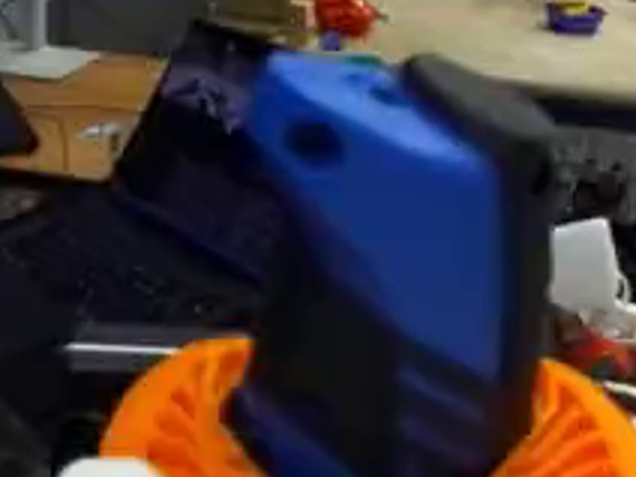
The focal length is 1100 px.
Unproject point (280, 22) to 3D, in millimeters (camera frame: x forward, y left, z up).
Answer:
(2442, 81, 471)

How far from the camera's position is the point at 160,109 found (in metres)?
1.18

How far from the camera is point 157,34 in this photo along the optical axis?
96.49 inches

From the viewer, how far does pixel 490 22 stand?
8.767 feet

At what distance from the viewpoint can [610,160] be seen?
11.500 feet

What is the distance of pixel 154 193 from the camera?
1138mm

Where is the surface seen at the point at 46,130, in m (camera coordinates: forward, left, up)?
(1.755, 0.426, 0.168)

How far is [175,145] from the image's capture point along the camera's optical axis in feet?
3.75

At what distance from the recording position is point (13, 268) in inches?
41.87

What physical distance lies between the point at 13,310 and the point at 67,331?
0.07 metres

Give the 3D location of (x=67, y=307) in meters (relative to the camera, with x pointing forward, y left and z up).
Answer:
(0.992, 0.225, -0.063)

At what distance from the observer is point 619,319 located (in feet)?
3.70

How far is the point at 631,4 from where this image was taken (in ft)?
9.60
